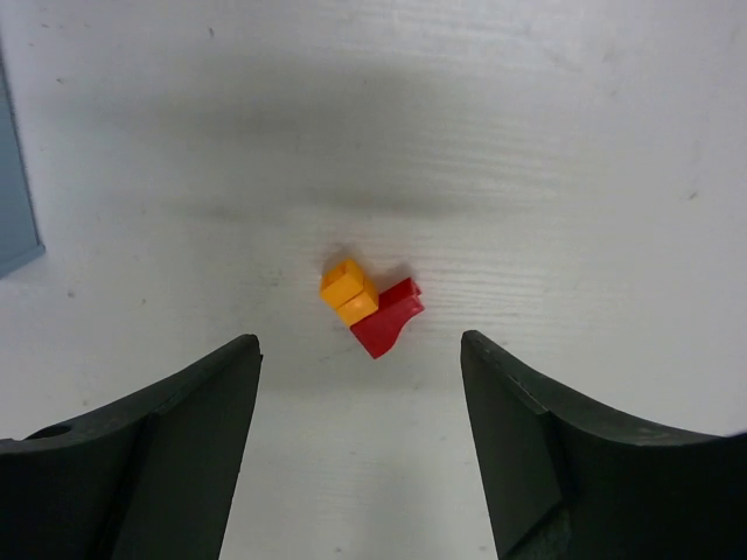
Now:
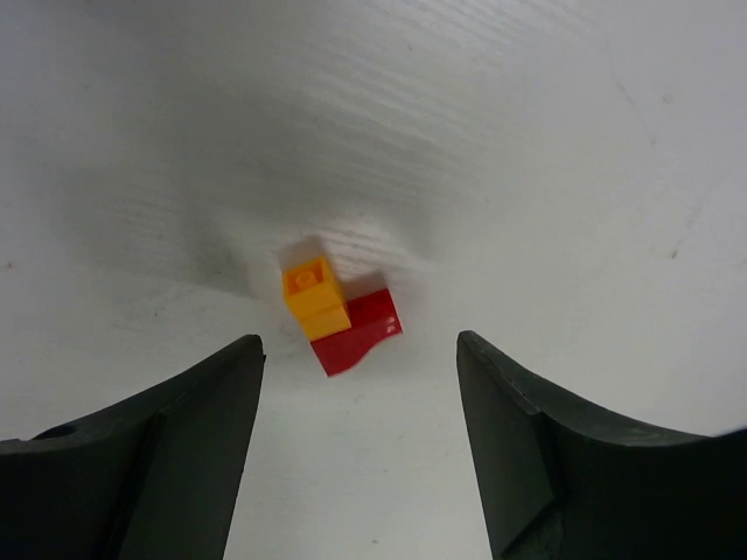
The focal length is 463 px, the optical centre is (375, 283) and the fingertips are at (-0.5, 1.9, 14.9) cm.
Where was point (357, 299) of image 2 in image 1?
[387, 290]
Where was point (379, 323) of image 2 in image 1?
[402, 304]
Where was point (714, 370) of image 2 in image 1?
out of view
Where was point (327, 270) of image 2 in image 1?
[352, 265]
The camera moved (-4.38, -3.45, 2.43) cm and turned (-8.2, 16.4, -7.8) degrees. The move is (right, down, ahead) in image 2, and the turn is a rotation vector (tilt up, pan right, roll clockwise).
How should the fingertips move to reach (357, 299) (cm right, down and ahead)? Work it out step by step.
Match in image 1: (387, 290)
Lens distortion: small
With the camera's turn undone = (387, 290) rotated by (8.2, -16.4, 7.8) degrees = (255, 215)
Disparity in x = 255 - 357 = -102 px
Pixels from centre = 255 - 375 = -120 px
Depth = (focal length * move right - pixels from centre * move ahead) / disparity = (463 * (-4.38) - (-120) * 2.43) / (-102) = (-2027.94 - (-291.6)) / (-102) = -1736.34 / (-102) = 17.0 cm
Right of the camera = (x - centre x) * depth / focal length = (357 - 375) * 17.0 / 463 = -0.7 cm
Down from the camera = (y - centre y) * depth / focal length = (299 - 283) * 17.0 / 463 = 0.6 cm
From the fingertips = (right, down, depth) - fingertips = (-0.7, 0.6, 17.0) - (-0.5, 1.9, 14.9) = (-0.2, -1.3, 2.1) cm
Is that point where the fingertips would close? no
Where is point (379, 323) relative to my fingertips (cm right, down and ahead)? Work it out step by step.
Match in image 1: (402, 304)
Lens distortion: small
With the camera's turn undone = (402, 304) rotated by (8.2, -16.4, 7.8) degrees = (269, 231)
Disparity in x = 269 - 379 = -110 px
Pixels from centre = 269 - 375 = -106 px
Depth = (focal length * move right - pixels from centre * move ahead) / disparity = (463 * (-4.38) - (-106) * 2.43) / (-110) = (-2027.94 - (-257.58)) / (-110) = -1770.36 / (-110) = 16.1 cm
Right of the camera = (x - centre x) * depth / focal length = (379 - 375) * 16.1 / 463 = 0.1 cm
Down from the camera = (y - centre y) * depth / focal length = (323 - 283) * 16.1 / 463 = 1.4 cm
From the fingertips = (right, down, depth) - fingertips = (0.1, 1.4, 16.1) - (-0.5, 1.9, 14.9) = (0.6, -0.5, 1.2) cm
Is that point where the fingertips would close? maybe
